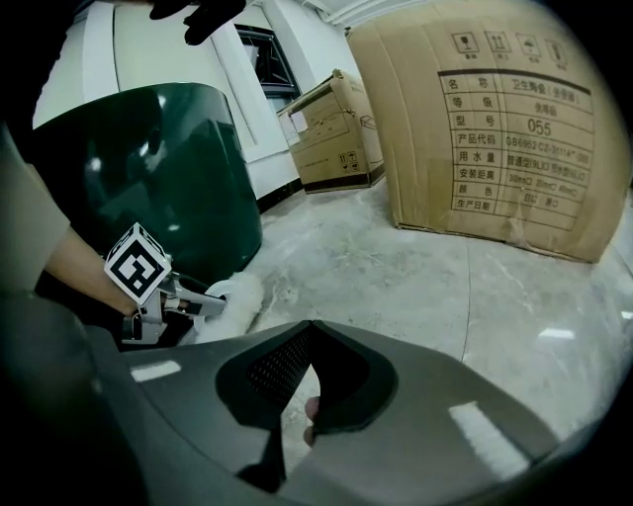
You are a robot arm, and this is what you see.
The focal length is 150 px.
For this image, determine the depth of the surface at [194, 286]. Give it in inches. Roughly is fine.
9 inches
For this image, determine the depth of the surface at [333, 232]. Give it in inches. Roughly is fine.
16 inches
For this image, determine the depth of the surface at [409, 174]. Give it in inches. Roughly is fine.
9 inches
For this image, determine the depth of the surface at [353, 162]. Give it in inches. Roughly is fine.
24 inches
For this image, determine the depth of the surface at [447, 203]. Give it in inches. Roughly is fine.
9 inches
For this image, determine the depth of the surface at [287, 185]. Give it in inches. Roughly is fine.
41 inches
